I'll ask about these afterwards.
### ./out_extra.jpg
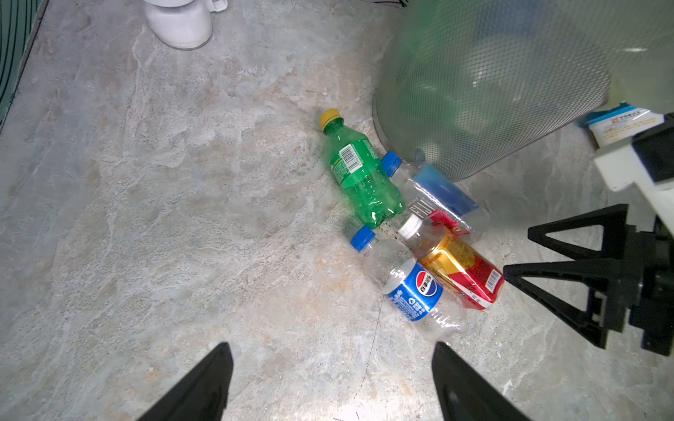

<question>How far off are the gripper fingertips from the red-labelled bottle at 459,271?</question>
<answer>approx. 23.7cm</answer>
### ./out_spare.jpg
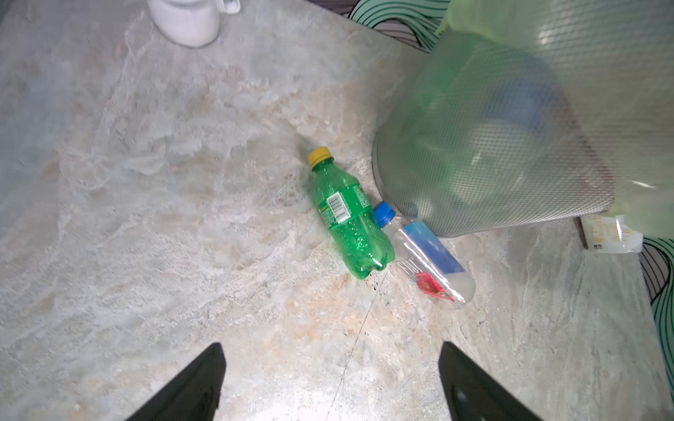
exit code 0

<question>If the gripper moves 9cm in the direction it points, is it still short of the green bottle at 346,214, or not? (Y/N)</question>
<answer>Y</answer>
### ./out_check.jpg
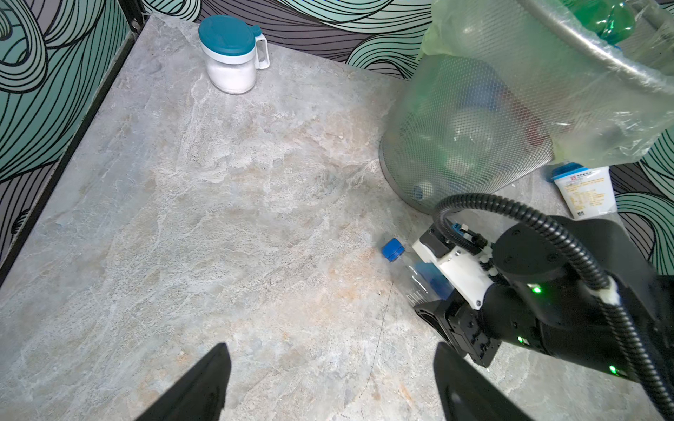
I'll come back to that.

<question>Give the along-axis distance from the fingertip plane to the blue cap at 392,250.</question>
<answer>approx. 24.6cm</answer>
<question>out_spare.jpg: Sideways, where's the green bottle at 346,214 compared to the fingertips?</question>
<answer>right by 1.9cm</answer>
